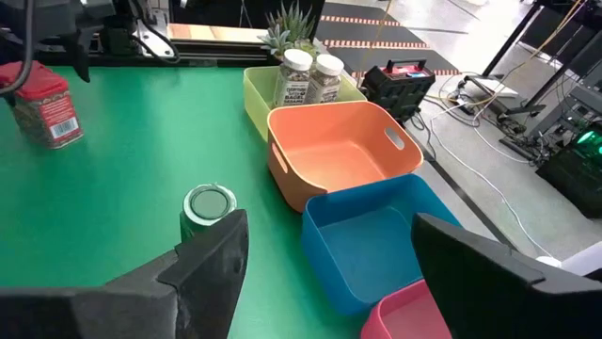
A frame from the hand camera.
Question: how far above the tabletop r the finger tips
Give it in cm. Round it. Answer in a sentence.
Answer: The fingertips are 24 cm off the tabletop.

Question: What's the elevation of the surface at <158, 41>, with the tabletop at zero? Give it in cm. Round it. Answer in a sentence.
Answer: Measured up from the tabletop, the surface at <158, 41> is at 2 cm.

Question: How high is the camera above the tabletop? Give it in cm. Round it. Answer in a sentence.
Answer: The lens's height over the tabletop is 33 cm.

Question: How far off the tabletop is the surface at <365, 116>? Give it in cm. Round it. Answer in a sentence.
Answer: Relative to the tabletop, the height of the surface at <365, 116> is 6 cm.

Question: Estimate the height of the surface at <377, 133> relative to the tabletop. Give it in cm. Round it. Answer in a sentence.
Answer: The surface at <377, 133> is 5 cm above the tabletop.

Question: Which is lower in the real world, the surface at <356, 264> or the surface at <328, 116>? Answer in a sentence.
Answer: Of the surface at <356, 264> and the surface at <328, 116>, the surface at <356, 264> is lower.

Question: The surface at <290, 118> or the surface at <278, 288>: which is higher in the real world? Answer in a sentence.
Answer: The one that's higher is the surface at <290, 118>.

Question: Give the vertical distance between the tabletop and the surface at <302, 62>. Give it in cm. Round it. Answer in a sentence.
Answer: The surface at <302, 62> is 10 cm above the tabletop.

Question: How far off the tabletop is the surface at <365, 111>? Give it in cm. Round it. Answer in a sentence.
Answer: Relative to the tabletop, the height of the surface at <365, 111> is 7 cm.

